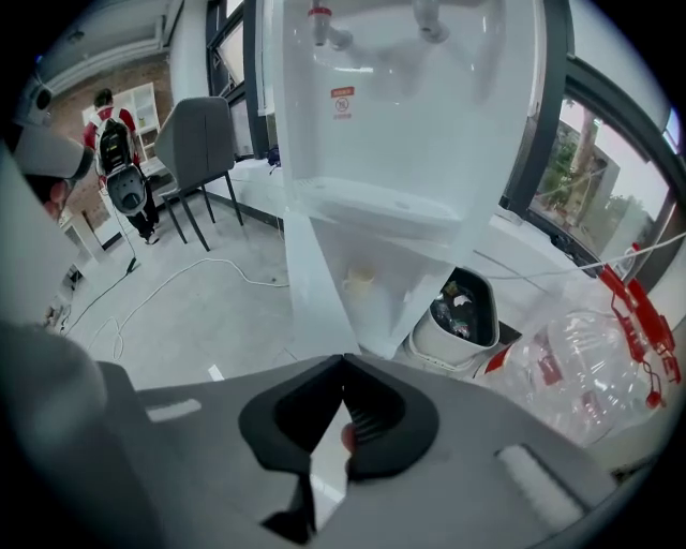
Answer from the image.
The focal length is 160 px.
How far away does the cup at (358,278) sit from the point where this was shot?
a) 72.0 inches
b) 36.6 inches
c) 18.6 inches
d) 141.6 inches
c) 18.6 inches
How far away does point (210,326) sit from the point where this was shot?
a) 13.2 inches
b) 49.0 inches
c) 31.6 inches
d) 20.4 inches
d) 20.4 inches
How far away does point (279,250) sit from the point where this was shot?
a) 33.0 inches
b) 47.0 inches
a) 33.0 inches
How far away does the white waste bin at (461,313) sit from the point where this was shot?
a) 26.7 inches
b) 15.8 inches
b) 15.8 inches
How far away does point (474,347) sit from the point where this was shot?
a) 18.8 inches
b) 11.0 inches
b) 11.0 inches
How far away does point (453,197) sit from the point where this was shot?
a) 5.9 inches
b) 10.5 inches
a) 5.9 inches
